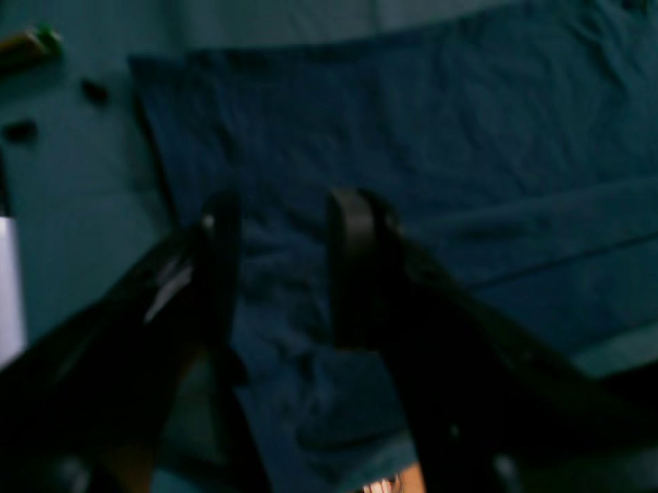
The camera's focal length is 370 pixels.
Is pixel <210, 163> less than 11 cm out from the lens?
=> nope
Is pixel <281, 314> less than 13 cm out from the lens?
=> nope
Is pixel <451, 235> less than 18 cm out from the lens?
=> nope
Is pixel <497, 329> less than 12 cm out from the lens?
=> yep
